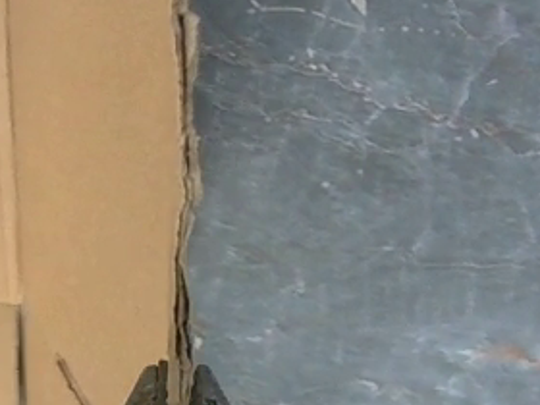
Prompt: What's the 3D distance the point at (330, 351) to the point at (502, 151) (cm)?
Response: Roughly 11.7 centimetres

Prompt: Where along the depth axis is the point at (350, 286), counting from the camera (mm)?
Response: Roughly 349 millimetres

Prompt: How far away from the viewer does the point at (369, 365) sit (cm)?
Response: Roughly 36.0 centimetres

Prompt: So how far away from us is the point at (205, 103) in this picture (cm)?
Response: Roughly 31.9 centimetres

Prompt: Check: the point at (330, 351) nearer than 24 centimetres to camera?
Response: Nope

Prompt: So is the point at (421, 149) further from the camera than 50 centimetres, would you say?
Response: Nope

